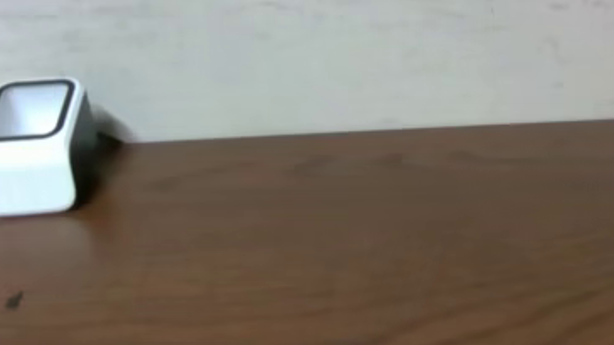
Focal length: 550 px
Pixel [354, 266] vs the small white box-shaped scanner at [27, 150]: is the first one farther from the camera? Nope
please estimate depth for pixel [216, 165] 56.3 centimetres
Please compare pixel [130, 27] and pixel [589, 261] and say which is nearer to the camera. Pixel [589, 261]
Pixel [227, 17] and pixel [180, 340]: which of them is farther from the lens? Pixel [227, 17]
What's the camera's distance to pixel [436, 192]? 48.8 centimetres
How far is it from pixel [130, 27] over to the small white box-shaped scanner at [27, 150]? 17.4 centimetres
